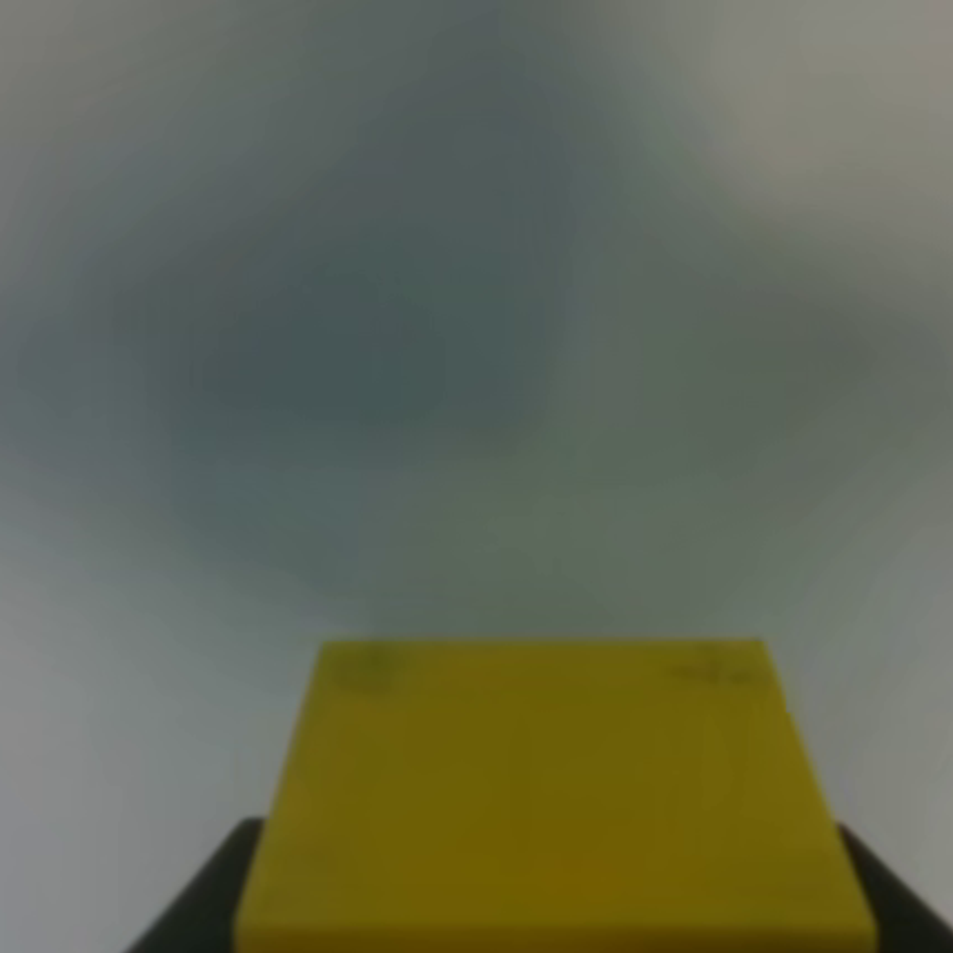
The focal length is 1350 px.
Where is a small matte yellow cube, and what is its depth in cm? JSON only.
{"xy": [548, 856], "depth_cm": 10.0}
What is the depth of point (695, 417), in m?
0.169
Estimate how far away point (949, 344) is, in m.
0.164
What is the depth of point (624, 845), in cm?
10.2
